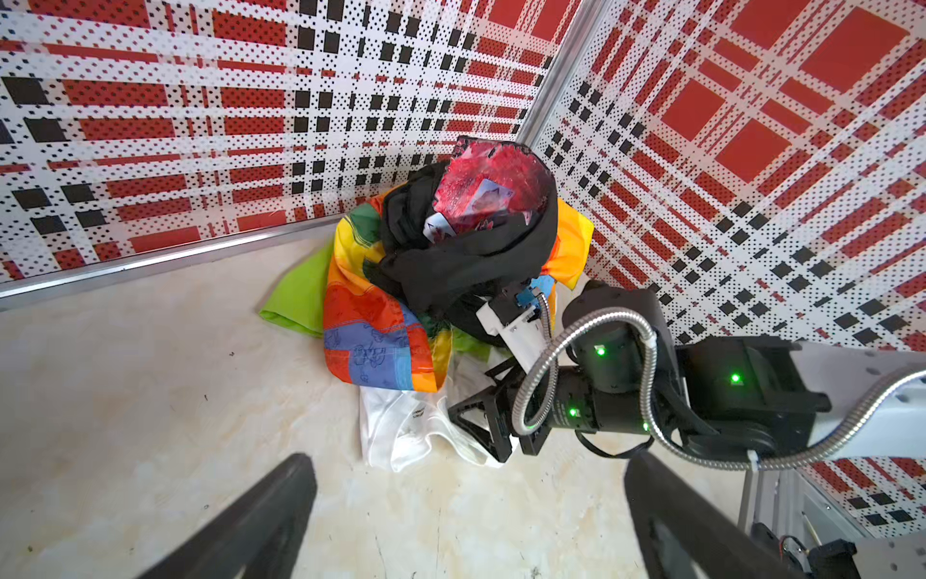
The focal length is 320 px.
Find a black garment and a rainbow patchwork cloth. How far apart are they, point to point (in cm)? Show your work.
Black garment: at (442, 276), depth ≈ 35.1 cm
Rainbow patchwork cloth: at (387, 348), depth ≈ 35.3 cm
Difference in the image plane ≈ 9.5 cm
Depth difference = 35.3 − 35.1 = 0.2 cm
Total distance = √(difference in the image plane² + depth difference²) = √(9.5² + 0.2²) = 9.5 cm
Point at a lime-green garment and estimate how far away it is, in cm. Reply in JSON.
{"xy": [294, 308], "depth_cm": 40.1}
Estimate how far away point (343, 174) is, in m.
0.550
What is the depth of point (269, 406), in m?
0.345
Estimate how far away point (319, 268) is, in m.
0.445
